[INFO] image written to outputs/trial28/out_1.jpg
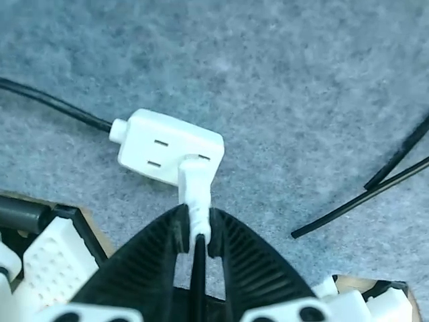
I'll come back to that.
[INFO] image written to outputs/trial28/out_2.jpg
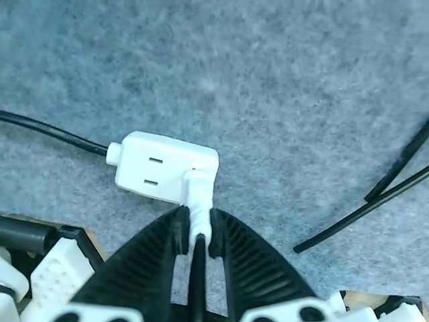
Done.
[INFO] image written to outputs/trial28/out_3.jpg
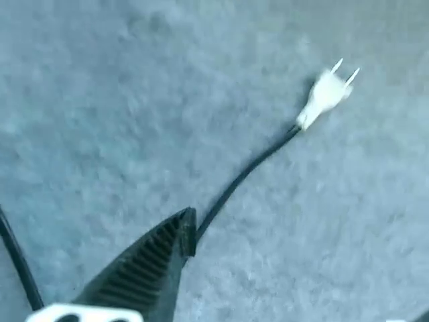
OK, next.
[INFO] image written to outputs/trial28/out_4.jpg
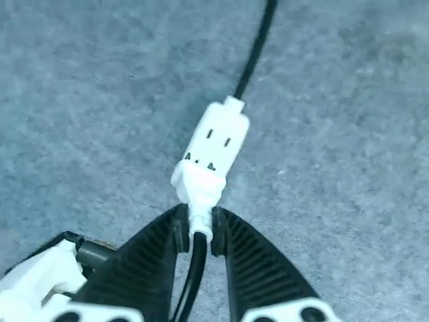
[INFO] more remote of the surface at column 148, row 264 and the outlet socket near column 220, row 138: The outlet socket near column 220, row 138
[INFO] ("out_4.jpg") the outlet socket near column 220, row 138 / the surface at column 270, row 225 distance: 85 millimetres
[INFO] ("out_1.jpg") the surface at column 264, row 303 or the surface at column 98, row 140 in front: The surface at column 264, row 303
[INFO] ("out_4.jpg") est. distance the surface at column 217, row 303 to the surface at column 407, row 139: 187 millimetres
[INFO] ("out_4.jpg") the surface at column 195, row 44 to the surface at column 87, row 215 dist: 146 millimetres
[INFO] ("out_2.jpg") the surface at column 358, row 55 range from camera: 129 millimetres
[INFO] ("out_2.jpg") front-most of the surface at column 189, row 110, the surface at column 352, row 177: The surface at column 189, row 110
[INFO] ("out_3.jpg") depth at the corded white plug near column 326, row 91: 190 millimetres
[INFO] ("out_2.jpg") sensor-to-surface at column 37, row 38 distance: 119 millimetres
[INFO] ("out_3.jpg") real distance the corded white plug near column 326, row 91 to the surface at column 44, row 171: 173 millimetres
